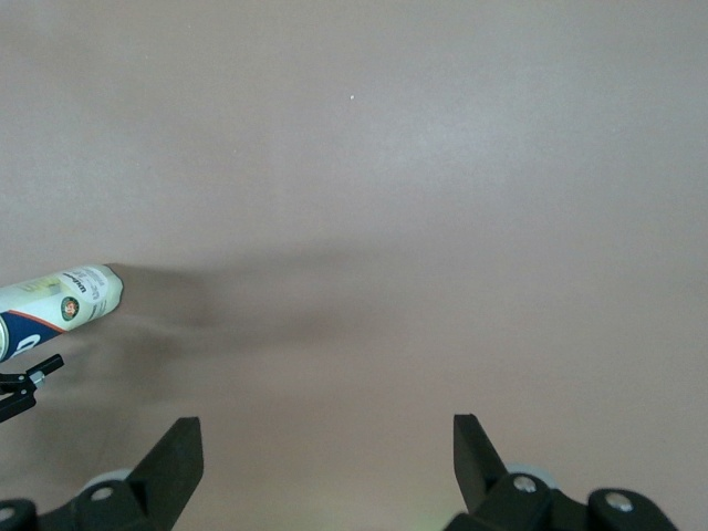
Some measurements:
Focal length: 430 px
- Tell me the distance between point (145, 347) and point (524, 481). I need it in centimeters.
- about 62.6 centimetres
- From the camera, how far is point (524, 481)? I need it in centimeters.
- about 10.3 centimetres
- What's the camera's distance to point (340, 129)? I need it in centimeters.
- about 55.9 centimetres
- Checking: how far is point (145, 347) from my camera right now? I need it in centimeters.
- about 61.9 centimetres
- Straight-line distance, point (466, 107) to point (115, 125)? I need it in centimeters.
- about 46.4 centimetres
- Distance of point (115, 125) from the lens? I need it in centimeters.
- about 56.8 centimetres
